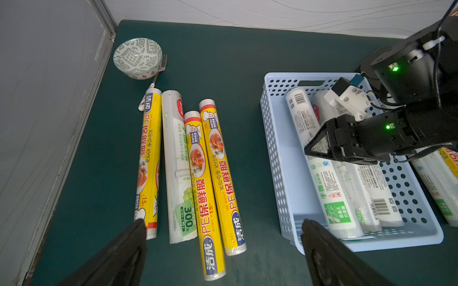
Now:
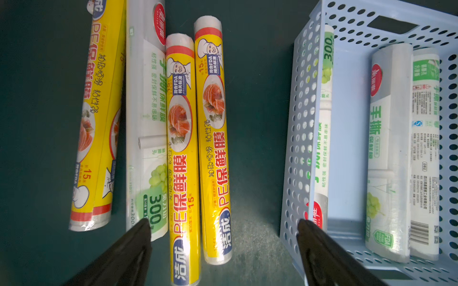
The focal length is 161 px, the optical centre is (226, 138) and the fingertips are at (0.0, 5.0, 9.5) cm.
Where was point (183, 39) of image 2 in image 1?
[193, 113]
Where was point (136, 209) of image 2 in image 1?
[176, 217]
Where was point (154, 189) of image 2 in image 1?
[186, 203]
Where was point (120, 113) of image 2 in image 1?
[160, 162]
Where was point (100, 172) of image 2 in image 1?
[151, 198]
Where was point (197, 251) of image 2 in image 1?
[220, 246]
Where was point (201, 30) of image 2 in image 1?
[203, 107]
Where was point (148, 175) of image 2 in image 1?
[182, 194]
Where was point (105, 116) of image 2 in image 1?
[153, 163]
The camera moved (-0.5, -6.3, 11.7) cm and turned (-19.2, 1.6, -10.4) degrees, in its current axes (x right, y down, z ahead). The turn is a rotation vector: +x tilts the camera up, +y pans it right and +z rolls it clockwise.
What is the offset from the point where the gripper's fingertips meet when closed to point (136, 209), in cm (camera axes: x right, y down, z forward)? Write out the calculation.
Same point in image 1: (176, 217)
Lens distortion: small
Without the rotation = (176, 217) rotated by (19.2, -1.6, 10.4) degrees = (168, 149)
Shift in y = 149 - 209 = -60 px
Pixels from centre = 149 - 138 = 11 px
Depth = (focal length * move down - pixels from centre * move ahead) / shift = (161 * (-6.3) - 11 * 11.7) / (-60) = (-1014.3 - 128.7) / (-60) = -1143 / (-60) = 19.1 cm
Right of the camera ~ -10.8 cm
Down from the camera ~ 7.9 cm
Offset = (right, down, depth) - fingertips = (-10.8, 7.9, 19.1) - (0.0, 5.0, 9.5) = (-10.8, 2.9, 9.6) cm
Between the fingers? no
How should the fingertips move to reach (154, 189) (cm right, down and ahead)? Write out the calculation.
Same point in image 1: (186, 203)
Lens distortion: small
Without the rotation = (186, 203) rotated by (19.2, -1.6, 10.4) degrees = (178, 138)
Shift in y = 138 - 189 = -51 px
Pixels from centre = 138 - 138 = 0 px
Depth = (focal length * move down - pixels from centre * move ahead) / shift = (161 * (-6.3) - 0 * 11.7) / (-51) = (-1014.3 - 0) / (-51) = -1014.3 / (-51) = 19.9 cm
Right of the camera ~ -8.9 cm
Down from the camera ~ 5.9 cm
Offset = (right, down, depth) - fingertips = (-8.9, 5.9, 19.9) - (0.0, 5.0, 9.5) = (-8.9, 0.9, 10.4) cm
Between the fingers? no
